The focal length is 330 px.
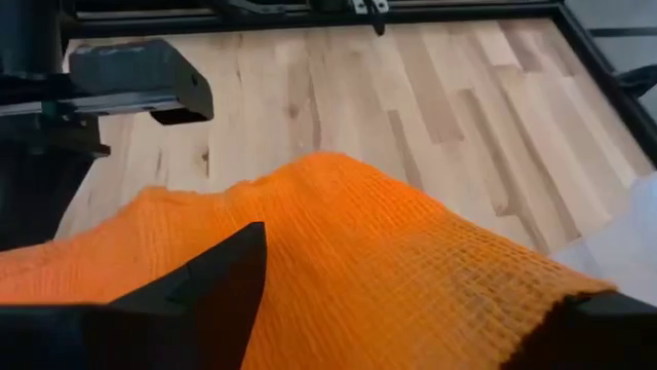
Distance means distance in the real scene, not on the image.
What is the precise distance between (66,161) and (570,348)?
19.4 centimetres

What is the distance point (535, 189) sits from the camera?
0.384 m

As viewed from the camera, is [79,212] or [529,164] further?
[529,164]

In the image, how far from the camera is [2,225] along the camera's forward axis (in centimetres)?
12.8

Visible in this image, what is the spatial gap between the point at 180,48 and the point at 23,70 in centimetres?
36.3

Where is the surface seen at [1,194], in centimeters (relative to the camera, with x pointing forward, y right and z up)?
(12.7, -12.6, -0.5)

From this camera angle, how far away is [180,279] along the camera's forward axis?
0.066 meters

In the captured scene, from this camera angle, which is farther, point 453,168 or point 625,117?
point 625,117

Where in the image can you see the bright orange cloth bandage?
[380, 247]

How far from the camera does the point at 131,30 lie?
45.5 centimetres

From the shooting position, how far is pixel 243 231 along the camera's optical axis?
93mm

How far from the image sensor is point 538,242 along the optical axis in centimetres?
35.4

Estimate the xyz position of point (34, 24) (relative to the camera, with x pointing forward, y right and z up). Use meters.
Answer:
(0.137, -0.122, 0.066)

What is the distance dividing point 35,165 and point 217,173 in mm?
231

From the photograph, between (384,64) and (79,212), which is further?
(384,64)

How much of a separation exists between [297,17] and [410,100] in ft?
0.668

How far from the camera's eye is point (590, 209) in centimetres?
37.6

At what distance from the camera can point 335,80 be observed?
443 mm
